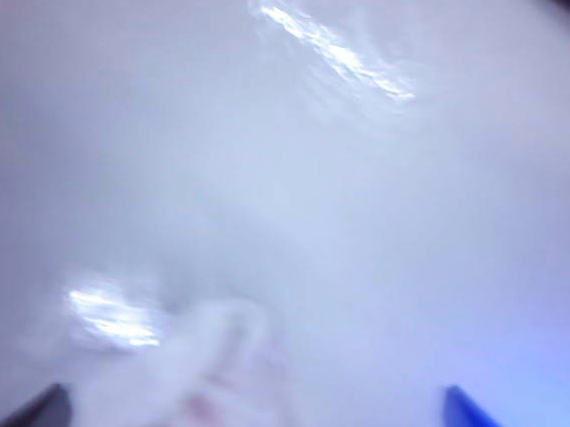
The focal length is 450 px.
What's the depth of the point at (458, 196) in this frame?
Answer:
23.1 cm
Is it the case that the point at (430, 398) is closer to the camera than the point at (518, 320)? Return a boolean.
Answer:
true
Taking 10 cm as the threshold, is the point at (309, 50) beyond it from the camera? Return a boolean.
Answer:
true
